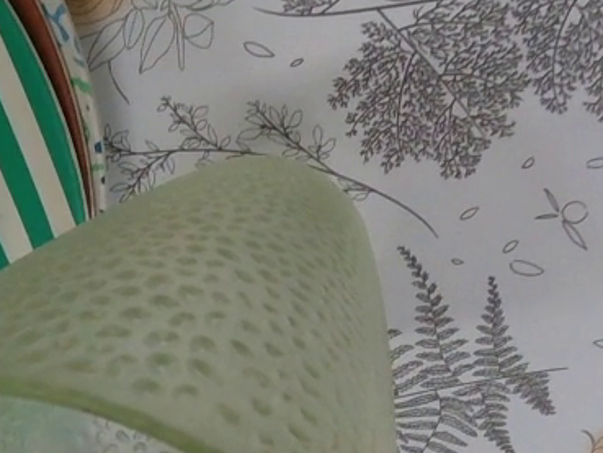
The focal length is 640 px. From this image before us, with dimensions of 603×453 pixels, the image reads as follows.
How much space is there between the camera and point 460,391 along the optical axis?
0.195 meters

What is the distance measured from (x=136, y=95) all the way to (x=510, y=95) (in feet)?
0.355

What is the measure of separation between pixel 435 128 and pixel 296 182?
2.20 inches

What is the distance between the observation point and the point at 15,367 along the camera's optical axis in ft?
0.205

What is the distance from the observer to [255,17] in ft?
0.599

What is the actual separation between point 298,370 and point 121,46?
0.474 feet

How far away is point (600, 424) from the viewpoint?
188mm

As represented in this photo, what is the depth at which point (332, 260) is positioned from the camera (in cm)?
10.9

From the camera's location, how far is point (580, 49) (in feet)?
0.542

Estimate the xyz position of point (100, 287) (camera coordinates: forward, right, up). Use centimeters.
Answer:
(7.5, -2.3, -0.7)

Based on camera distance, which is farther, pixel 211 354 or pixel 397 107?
pixel 397 107

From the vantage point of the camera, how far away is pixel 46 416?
11.3cm

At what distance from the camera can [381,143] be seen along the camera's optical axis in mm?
183

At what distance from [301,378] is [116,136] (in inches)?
5.62

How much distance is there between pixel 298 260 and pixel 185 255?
0.064 ft

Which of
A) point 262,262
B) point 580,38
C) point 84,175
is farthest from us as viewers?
point 84,175

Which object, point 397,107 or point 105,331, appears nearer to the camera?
point 105,331

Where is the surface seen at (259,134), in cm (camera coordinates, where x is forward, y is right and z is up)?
(19.1, -1.2, 2.6)

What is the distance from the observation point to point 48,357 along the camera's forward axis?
2.52 inches

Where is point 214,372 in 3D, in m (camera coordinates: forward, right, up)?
(0.069, -0.009, -0.016)

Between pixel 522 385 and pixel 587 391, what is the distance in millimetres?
20

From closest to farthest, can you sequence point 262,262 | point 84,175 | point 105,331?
1. point 105,331
2. point 262,262
3. point 84,175

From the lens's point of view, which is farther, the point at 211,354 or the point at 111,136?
the point at 111,136
